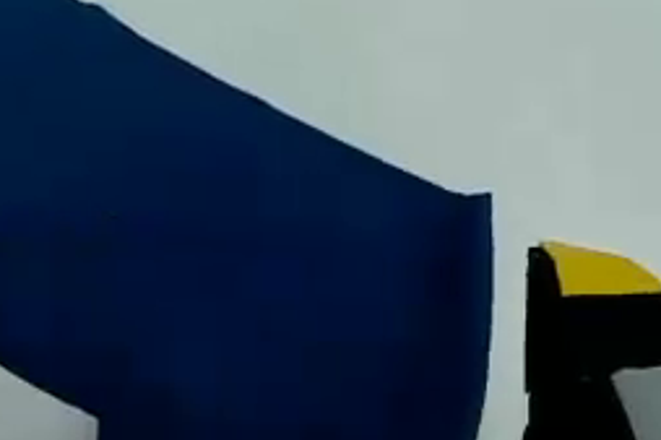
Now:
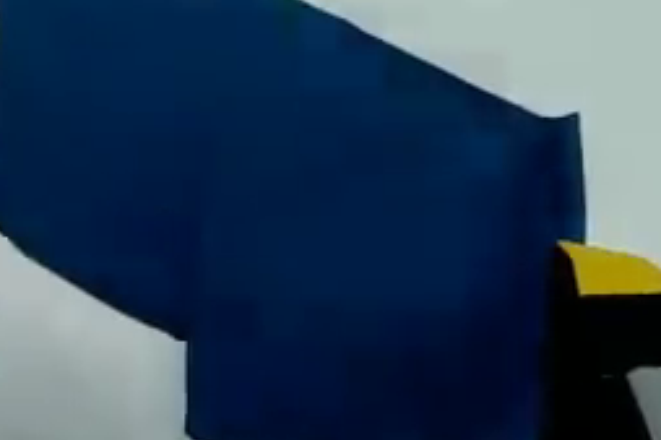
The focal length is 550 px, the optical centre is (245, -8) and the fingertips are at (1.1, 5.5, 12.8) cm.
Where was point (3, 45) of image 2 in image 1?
out of view
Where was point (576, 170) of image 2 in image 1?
[486, 250]
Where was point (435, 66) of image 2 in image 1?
[354, 147]
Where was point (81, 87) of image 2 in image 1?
out of view
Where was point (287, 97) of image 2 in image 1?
[200, 180]
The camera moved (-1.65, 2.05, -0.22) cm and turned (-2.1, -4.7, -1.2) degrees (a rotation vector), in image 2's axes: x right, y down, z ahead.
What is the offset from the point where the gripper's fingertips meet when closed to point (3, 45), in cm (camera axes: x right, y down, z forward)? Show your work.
Match in image 1: out of view, so can't triangulate
Depth by eye ≈ 20.1 cm
Right of the camera ≈ -9.5 cm
Down from the camera ≈ 2.1 cm
Offset = (right, down, depth) - fingertips = (-9.5, 2.1, 20.1) - (1.1, 5.5, 12.8) = (-10.6, -3.4, 7.3) cm
Is that point where the fingertips would close? no
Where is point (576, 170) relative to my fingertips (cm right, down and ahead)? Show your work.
Match in image 1: (486, 250)
Lens distortion: too large to triangulate
Depth by eye ≈ 14.6 cm
Right of the camera ≈ 10.6 cm
Down from the camera ≈ 5.7 cm
Offset = (right, down, depth) - fingertips = (10.6, 5.7, 14.6) - (1.1, 5.5, 12.8) = (9.5, 0.2, 1.8) cm
Is that point where the fingertips would close? no
